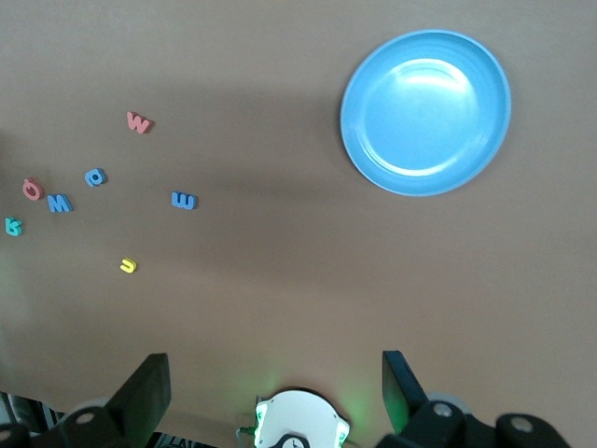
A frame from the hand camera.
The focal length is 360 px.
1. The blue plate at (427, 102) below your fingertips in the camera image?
no
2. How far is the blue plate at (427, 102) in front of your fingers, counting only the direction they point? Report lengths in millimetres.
303
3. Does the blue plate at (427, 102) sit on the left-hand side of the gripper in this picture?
no
